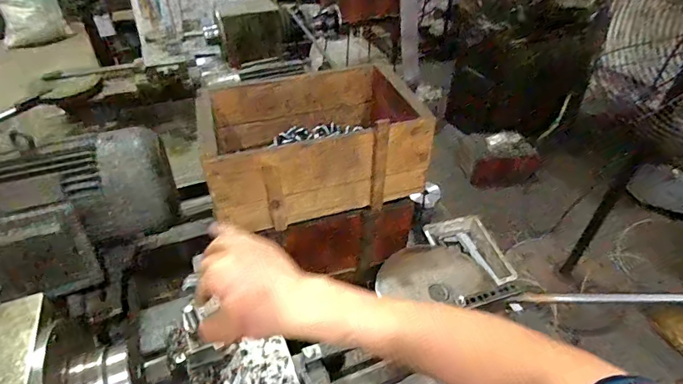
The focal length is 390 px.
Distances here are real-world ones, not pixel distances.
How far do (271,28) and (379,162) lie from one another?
851mm

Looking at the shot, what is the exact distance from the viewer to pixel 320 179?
2.014 ft

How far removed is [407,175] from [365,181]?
80 mm

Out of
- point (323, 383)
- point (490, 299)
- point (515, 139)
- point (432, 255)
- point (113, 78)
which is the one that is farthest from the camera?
point (515, 139)

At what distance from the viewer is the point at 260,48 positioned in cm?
126.9

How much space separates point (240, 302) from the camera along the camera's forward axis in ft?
1.07

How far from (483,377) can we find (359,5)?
7.908 ft

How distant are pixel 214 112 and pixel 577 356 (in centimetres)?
66.5

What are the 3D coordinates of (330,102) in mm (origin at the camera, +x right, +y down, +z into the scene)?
(-22, -183, 801)

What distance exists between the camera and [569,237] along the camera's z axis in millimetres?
1658

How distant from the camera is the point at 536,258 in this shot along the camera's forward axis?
1.83 m

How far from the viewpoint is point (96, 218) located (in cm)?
63.3

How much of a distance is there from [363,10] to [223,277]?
2.39 meters

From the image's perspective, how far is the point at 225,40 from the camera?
1222 mm

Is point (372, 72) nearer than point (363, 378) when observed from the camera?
No

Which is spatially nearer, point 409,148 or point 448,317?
point 448,317

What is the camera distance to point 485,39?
2265mm

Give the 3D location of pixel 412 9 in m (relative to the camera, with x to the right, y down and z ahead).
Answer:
(0.156, -0.403, 0.868)

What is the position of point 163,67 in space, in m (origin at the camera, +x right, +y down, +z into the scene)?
(-0.504, -0.354, 1.114)

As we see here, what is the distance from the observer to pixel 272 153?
55.1 centimetres

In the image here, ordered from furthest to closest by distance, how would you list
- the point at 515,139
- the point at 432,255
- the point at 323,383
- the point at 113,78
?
the point at 515,139 > the point at 113,78 > the point at 432,255 > the point at 323,383

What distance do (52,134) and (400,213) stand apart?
1194 millimetres

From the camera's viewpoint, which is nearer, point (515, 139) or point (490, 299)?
point (490, 299)
